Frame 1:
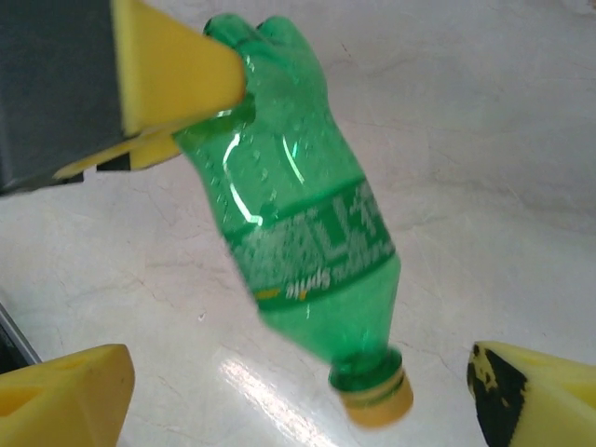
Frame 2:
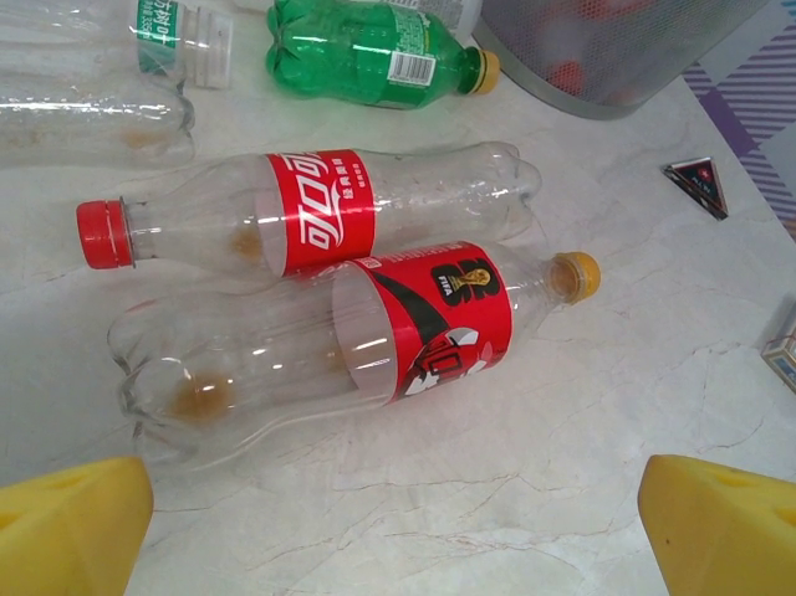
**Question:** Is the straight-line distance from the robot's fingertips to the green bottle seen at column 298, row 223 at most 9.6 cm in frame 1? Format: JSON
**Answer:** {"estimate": true}

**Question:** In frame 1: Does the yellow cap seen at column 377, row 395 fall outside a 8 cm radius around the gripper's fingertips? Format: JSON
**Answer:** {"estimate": false}

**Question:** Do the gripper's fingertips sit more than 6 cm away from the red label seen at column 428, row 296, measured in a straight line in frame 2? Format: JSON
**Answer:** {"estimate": true}

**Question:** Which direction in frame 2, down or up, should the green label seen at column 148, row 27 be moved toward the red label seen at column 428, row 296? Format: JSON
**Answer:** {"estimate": "down"}

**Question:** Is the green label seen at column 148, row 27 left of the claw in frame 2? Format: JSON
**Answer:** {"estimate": true}

